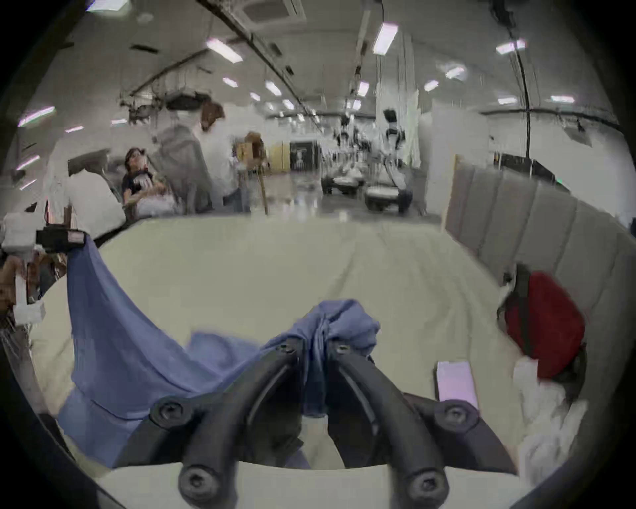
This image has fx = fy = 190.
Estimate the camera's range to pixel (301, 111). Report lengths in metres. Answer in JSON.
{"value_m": 5.590}
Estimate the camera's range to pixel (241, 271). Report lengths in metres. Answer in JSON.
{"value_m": 0.495}
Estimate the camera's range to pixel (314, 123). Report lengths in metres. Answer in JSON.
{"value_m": 5.743}
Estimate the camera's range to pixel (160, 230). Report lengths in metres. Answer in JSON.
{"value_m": 0.783}
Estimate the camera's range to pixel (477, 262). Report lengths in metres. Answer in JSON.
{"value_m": 0.532}
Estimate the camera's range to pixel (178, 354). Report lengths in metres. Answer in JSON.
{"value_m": 0.248}
